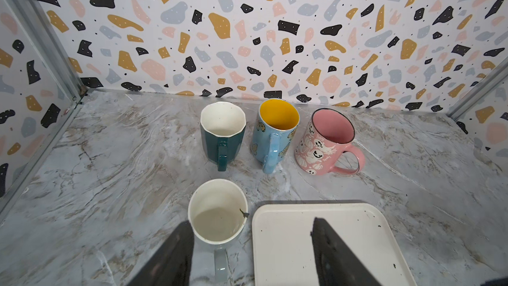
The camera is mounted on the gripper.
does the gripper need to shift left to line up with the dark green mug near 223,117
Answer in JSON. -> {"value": true}
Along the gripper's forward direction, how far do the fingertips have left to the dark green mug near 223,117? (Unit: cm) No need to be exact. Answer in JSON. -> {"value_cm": 30}
